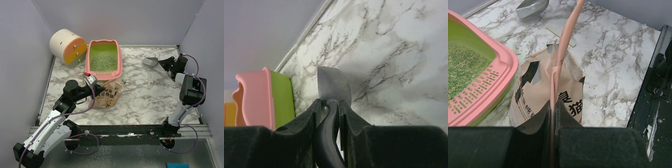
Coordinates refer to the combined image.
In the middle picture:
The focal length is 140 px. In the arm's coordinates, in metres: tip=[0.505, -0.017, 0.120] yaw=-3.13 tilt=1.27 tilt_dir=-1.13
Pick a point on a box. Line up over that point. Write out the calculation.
Box: pixel (253, 98)
Where the gripper would land: (330, 101)
Gap right in the picture ≈ -0.317 m
Gap up in the picture ≈ 0.021 m
Picture right, in the arm's axes = (cos(yaw), sin(yaw)) = (cos(-3.13), sin(-3.13)) = (-1.000, -0.012)
Picture up, in the arm's axes = (-sin(yaw), cos(yaw)) = (0.012, -1.000)
Move = gap right * picture right + gap up * picture up = -0.317 * (-1.000, -0.012) + 0.021 * (0.012, -1.000) = (0.317, -0.017) m
Goal = tip + move = (0.505, -0.017) + (0.317, -0.017) = (0.822, -0.034) m
Length of the move = sqrt(0.317^2 + (-0.017)^2) = 0.317 m
Lined up before the move (within 0.02 m)? 0.317 >= 0.02, so no
